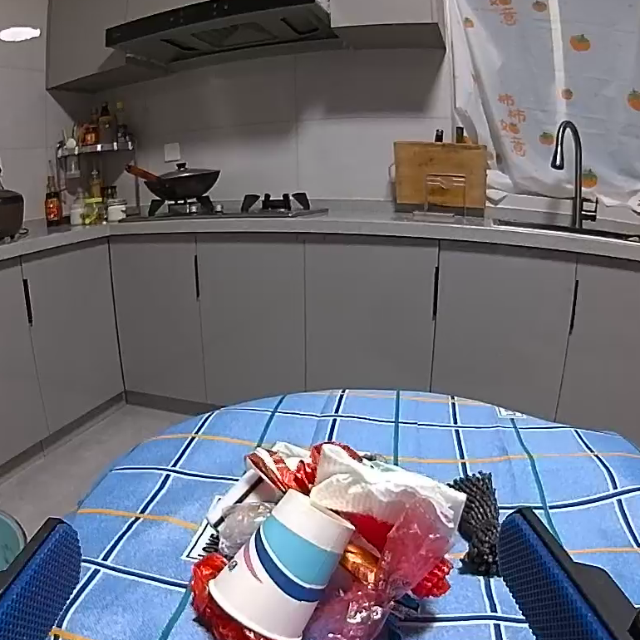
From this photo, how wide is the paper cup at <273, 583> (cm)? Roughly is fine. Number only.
6
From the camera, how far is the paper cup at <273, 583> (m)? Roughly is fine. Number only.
0.30
